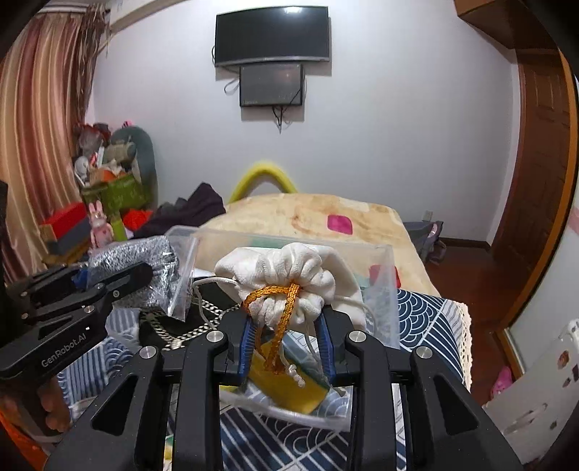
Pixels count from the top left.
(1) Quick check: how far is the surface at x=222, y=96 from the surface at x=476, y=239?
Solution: 2.44 metres
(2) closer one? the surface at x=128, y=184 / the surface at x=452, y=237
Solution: The surface at x=128, y=184
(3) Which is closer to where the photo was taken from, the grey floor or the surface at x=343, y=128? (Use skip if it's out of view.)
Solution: skip
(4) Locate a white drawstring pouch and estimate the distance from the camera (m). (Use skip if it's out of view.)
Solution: x=290, y=279, 0.10 metres
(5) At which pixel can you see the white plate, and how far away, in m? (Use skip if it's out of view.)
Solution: skip
